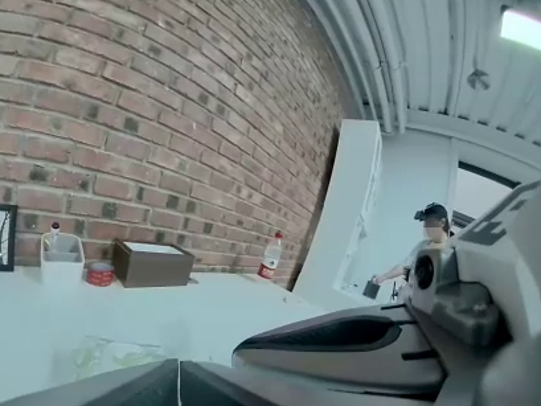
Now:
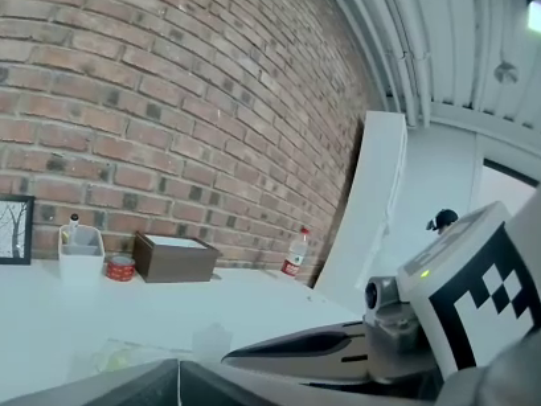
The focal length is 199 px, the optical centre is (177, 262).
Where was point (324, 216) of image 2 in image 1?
[300, 221]
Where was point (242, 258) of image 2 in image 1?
[220, 263]
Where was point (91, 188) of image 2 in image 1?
[72, 198]
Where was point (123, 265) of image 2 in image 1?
[103, 270]
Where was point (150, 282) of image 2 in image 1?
[128, 287]
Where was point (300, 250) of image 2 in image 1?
[275, 254]
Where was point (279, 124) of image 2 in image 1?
[254, 135]
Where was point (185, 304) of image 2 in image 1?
[162, 307]
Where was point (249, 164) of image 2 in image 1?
[224, 173]
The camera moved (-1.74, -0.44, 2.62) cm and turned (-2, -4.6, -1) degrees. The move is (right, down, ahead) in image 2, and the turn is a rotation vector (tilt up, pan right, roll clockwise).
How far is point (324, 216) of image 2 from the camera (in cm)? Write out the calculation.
In image 1: (300, 221)
Lens distortion: too large to triangulate
Depth by eye ≈ 103.2 cm
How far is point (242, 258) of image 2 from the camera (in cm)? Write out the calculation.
In image 1: (220, 263)
Lens distortion: small
Without the rotation = (220, 263) rotated by (2, 4.6, 1) degrees = (237, 257)
Parallax in x = 237 - 242 = -5 px, too small to triangulate
Depth by eye ≈ 78.8 cm
